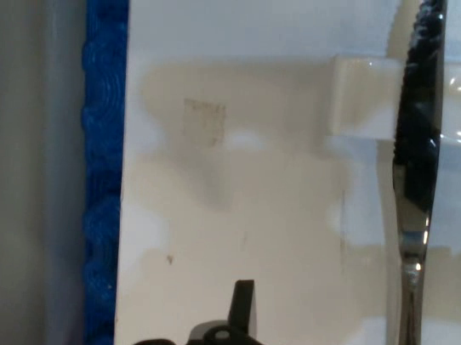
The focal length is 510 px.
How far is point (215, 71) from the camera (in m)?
0.23
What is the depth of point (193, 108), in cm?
23.4
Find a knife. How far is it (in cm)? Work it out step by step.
Location: (420, 106)
Opposite edges: (393, 185), (435, 188)
Apparent span = √((435 − 393)² + (188 − 185)²) = 42 px
Real span ≈ 1.7 cm
Distance from the camera = focal length × real span / apparent span = 510 × 1.7 / 42 = 20.6 cm
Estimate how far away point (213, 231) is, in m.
0.25
